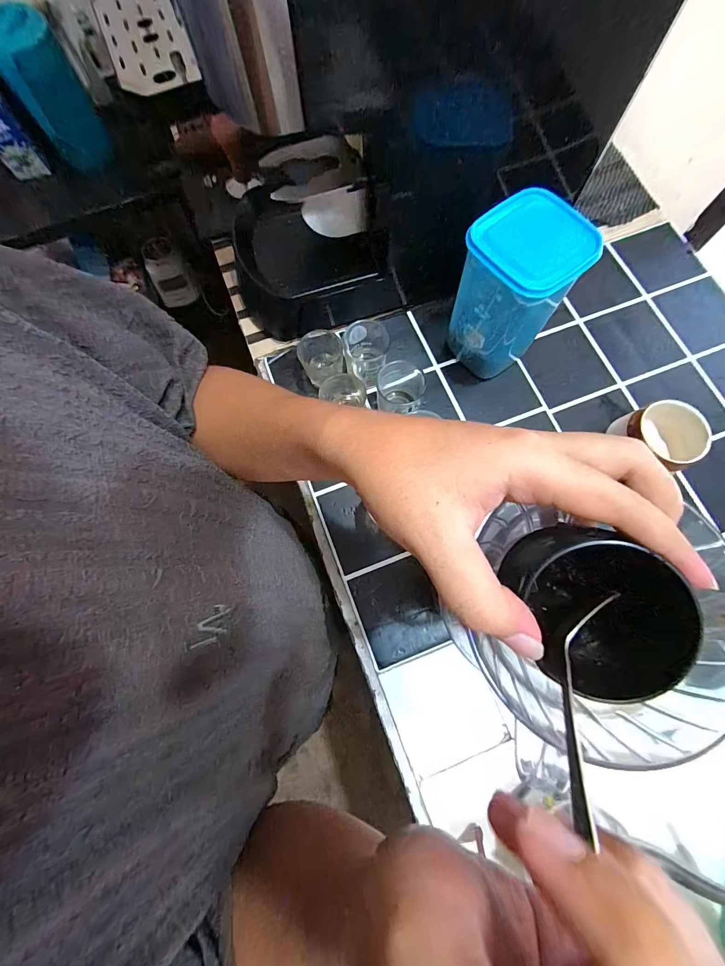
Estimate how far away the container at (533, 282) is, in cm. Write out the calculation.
Opposite edges: (571, 205), (453, 354)
True size: about 20.2 cm
Size in the image = sqrt((571 - 453)^2 + (354 - 205)^2) = 190 px
Focal length: about 370 px
Distance = focal length * true size / size in the image = 370 * 20.2 / 190 = 39.3 cm
